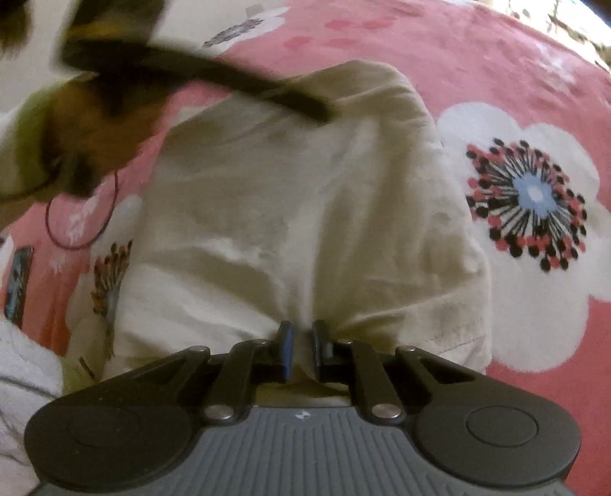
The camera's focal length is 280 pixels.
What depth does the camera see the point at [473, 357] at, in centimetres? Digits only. 10.8
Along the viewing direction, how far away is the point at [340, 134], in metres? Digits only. 0.164
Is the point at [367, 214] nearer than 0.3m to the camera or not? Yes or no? Yes
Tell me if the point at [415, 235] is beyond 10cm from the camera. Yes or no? Yes
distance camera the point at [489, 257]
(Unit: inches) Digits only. 6.7
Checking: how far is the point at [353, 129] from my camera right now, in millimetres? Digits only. 164
